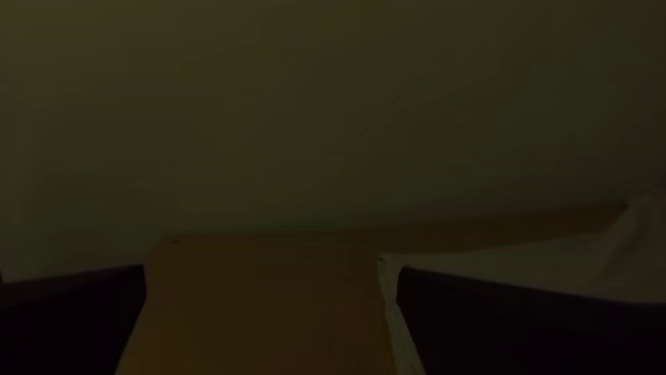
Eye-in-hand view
The z-distance from the camera to the point at column 43, row 126 is 54.3 cm.
The camera is separated from the point at column 416, row 162 by 58.9 cm.
Of the pair the point at column 135, row 227 and the point at column 467, row 306, the one farther out is the point at column 135, row 227.
Relative to the camera, the point at column 639, row 162 sits at a depth of 60.7 cm.
From the lens, the point at column 244, row 83 is about 54.6 cm away.
